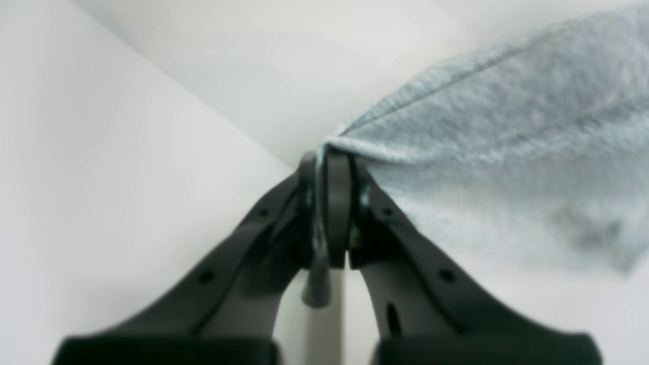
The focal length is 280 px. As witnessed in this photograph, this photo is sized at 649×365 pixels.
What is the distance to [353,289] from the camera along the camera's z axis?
612 millimetres

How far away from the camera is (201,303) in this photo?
0.182ft

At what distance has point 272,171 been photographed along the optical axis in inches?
29.68

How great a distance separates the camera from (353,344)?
54.2 cm

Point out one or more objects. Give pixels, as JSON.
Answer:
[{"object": "T-shirt", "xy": [507, 127]}]

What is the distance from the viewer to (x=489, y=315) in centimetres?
5.3

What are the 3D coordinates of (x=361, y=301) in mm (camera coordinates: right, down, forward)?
(66, 246, 583)

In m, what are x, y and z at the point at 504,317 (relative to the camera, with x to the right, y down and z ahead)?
(0.034, 0.025, 0.053)

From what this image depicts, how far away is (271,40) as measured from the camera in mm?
529

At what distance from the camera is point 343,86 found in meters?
0.598

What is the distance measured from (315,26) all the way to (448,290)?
21.40 inches

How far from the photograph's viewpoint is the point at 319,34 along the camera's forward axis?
0.511m
